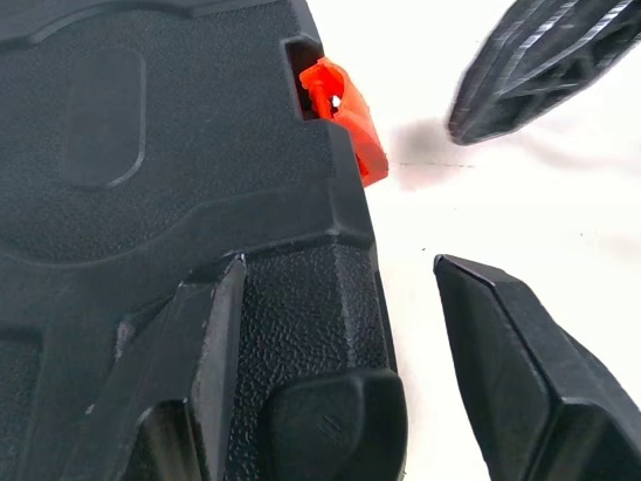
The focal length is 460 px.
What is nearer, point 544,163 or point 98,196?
point 98,196

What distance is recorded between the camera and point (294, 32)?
0.483ft

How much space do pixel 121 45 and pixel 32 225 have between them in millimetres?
71

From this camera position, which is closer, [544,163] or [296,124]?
[296,124]

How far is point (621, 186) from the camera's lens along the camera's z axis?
17.3 cm

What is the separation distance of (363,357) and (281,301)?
0.069ft

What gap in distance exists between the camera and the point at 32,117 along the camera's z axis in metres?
0.135

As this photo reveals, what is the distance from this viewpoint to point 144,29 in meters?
0.153

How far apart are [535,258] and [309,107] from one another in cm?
9.1

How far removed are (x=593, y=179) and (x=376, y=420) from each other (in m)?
0.139

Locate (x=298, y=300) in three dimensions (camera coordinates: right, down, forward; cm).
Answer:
(-0.5, 1.3, 10.0)

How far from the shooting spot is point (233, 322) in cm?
9.3

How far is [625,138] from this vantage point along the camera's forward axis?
186mm

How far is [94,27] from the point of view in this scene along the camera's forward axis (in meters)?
0.156

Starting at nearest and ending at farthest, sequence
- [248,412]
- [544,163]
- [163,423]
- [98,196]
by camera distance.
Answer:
[163,423], [248,412], [98,196], [544,163]

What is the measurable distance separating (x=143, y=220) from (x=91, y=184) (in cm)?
2.0

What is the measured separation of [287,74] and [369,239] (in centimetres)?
6.1

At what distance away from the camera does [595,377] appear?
64mm

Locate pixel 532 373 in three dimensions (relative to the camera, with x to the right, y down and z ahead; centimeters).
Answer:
(3.0, 1.9, 6.5)

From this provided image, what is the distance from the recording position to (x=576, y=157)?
0.596ft

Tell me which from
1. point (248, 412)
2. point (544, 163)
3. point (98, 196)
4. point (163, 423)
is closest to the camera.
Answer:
point (163, 423)

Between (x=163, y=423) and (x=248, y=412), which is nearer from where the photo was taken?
(x=163, y=423)

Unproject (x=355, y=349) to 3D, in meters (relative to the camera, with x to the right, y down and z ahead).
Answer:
(0.007, 0.022, 0.095)
